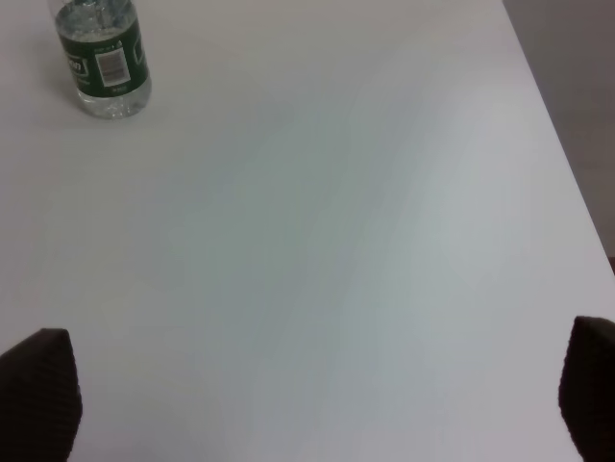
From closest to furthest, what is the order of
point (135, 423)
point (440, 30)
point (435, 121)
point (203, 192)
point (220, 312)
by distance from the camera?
1. point (135, 423)
2. point (220, 312)
3. point (203, 192)
4. point (435, 121)
5. point (440, 30)

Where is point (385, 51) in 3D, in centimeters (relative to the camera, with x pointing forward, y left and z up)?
(55.0, -7.6, 17.3)

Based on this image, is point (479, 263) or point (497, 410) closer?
point (497, 410)

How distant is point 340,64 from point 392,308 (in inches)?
10.14

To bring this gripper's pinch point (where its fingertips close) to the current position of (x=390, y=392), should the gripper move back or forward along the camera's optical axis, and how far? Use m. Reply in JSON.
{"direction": "forward", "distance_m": 0.228}

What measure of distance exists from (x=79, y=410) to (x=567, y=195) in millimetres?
420

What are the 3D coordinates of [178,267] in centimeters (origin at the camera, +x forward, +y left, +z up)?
(39.0, 8.6, -2.2)

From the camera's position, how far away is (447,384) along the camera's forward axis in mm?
352

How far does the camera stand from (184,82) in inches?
20.00

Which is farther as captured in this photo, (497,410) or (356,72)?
(356,72)

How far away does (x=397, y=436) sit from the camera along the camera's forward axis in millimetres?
332

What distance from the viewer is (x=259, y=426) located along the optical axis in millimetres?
331

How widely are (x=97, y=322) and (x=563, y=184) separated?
0.358 m

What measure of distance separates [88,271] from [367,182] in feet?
0.695

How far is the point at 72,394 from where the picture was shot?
0.116 m

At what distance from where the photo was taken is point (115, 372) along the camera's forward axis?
1.135 feet

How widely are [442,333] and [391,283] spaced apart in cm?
4.7

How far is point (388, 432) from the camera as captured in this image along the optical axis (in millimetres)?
333

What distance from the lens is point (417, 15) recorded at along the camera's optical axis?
1.930ft

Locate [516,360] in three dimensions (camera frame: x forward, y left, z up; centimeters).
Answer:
(36.5, -13.2, -7.9)

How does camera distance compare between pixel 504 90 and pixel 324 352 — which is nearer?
pixel 324 352

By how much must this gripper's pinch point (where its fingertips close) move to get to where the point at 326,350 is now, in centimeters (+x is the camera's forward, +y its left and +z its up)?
(24.1, -0.8, -4.2)

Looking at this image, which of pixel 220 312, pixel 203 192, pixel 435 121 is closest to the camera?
pixel 220 312

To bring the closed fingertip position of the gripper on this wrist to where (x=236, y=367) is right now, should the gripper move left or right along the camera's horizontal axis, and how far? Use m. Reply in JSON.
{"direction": "left", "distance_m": 0.046}

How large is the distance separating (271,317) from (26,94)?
0.961 ft

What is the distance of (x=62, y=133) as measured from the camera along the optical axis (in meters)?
0.462

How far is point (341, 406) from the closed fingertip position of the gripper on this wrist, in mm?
232
